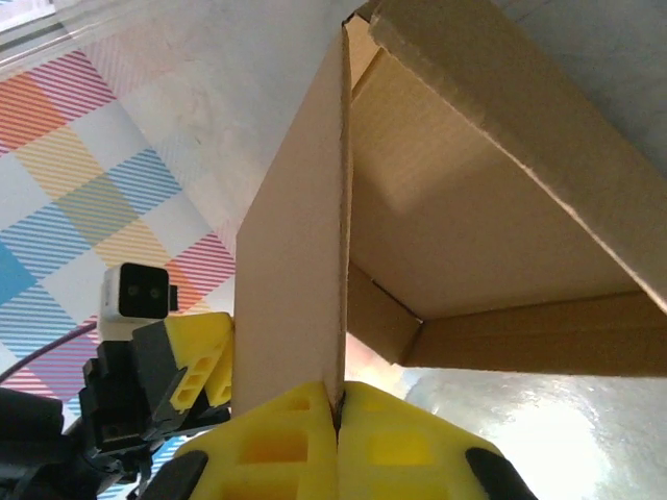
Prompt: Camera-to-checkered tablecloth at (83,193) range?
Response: Around 63.9 cm

